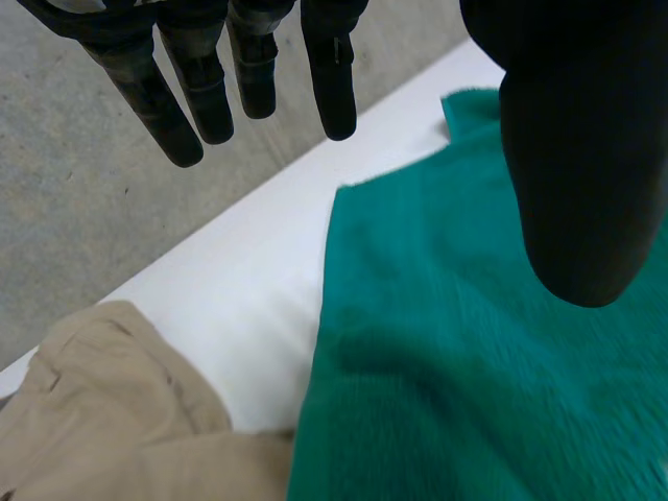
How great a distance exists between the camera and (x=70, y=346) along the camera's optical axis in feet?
1.125

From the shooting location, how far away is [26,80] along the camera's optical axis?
0.457m

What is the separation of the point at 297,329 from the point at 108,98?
1.307 feet

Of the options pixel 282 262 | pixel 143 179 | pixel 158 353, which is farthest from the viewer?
pixel 143 179

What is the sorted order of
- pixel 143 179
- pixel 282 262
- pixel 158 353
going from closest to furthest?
pixel 158 353 < pixel 282 262 < pixel 143 179

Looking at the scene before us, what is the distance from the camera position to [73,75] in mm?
477

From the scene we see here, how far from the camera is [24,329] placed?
0.526 metres

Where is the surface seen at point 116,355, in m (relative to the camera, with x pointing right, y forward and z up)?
(-0.163, 0.304, -0.076)

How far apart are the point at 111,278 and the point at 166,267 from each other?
8.7 cm

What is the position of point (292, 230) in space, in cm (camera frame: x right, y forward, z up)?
(-4.7, 46.2, 2.7)

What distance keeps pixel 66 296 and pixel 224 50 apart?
1.290 feet

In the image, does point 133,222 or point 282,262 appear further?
point 133,222

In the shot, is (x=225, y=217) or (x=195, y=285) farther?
(x=225, y=217)

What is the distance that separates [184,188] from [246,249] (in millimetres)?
175

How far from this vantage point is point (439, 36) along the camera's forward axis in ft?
2.387

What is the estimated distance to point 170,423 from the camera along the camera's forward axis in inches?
9.65

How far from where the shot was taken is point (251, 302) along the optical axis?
381mm

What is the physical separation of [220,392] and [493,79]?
1.723 feet

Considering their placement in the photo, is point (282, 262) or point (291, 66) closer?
point (282, 262)

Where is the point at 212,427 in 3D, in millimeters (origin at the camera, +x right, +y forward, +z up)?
(-79, 263, -112)

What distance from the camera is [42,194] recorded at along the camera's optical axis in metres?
0.494

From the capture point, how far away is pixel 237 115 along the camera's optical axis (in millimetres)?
585

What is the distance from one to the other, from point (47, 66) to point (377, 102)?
0.466m
